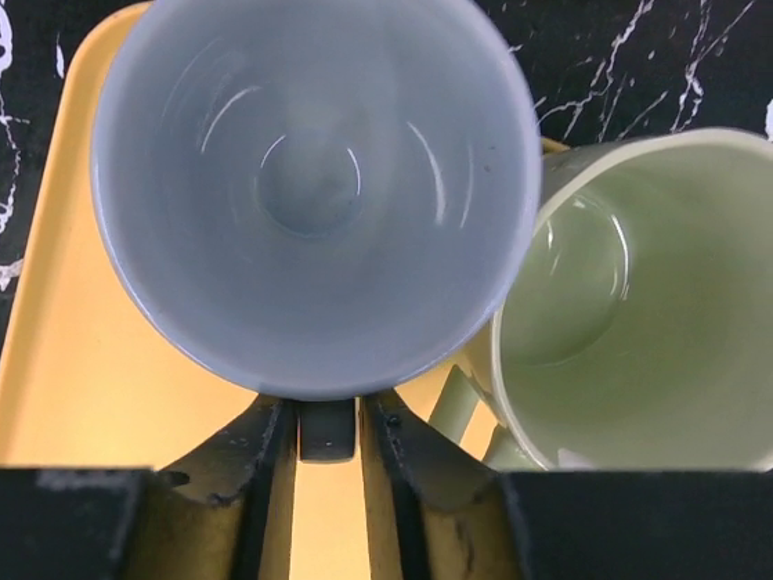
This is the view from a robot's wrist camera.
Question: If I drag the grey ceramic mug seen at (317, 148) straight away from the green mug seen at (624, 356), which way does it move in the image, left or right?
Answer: left

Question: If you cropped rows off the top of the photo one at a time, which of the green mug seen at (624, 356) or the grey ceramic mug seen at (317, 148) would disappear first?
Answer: the grey ceramic mug

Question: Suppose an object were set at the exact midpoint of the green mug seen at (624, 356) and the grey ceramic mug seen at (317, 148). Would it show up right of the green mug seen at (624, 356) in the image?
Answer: no

